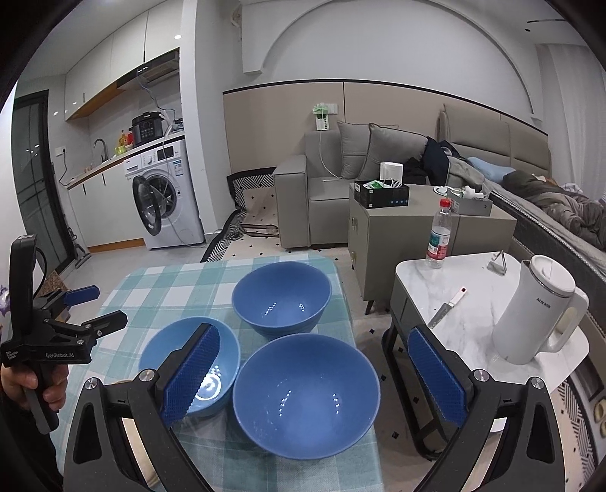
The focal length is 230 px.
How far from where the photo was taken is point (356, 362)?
0.891ft

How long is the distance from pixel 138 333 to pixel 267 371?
0.357m

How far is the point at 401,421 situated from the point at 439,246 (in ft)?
1.974

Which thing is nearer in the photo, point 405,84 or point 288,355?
point 288,355

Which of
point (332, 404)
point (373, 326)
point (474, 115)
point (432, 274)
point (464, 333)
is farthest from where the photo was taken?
point (474, 115)

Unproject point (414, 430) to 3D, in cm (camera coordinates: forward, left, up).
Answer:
(55.5, -33.0, -55.0)

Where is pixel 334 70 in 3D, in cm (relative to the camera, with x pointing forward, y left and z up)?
(147.0, -17.8, 163.4)

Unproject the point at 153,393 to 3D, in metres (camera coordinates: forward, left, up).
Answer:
(0.055, 0.054, -0.045)

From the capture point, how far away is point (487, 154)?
5.265ft

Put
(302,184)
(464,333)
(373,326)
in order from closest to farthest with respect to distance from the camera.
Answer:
(464,333) → (373,326) → (302,184)

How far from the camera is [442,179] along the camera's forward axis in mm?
1246

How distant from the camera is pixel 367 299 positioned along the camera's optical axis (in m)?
0.937

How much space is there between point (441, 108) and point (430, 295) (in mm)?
2003

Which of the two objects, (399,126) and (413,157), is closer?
(413,157)

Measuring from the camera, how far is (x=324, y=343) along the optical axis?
300mm

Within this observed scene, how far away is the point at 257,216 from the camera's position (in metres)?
2.078

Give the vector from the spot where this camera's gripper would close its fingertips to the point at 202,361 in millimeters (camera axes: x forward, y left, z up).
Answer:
(-42, 50, -7)

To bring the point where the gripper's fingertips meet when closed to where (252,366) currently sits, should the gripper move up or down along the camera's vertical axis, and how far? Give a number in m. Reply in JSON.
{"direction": "down", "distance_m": 0.098}

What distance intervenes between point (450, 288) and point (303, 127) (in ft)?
5.719

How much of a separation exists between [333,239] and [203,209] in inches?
39.62

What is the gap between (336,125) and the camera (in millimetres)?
1705

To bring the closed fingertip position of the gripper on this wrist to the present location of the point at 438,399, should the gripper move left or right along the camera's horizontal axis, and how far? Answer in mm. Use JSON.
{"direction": "right", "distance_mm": 48}

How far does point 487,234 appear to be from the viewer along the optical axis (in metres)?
0.757

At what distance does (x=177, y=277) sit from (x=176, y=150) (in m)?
1.230

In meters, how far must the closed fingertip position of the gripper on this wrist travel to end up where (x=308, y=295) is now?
0.307

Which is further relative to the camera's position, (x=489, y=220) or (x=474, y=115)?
(x=474, y=115)

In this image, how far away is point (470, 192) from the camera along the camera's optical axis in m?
0.705
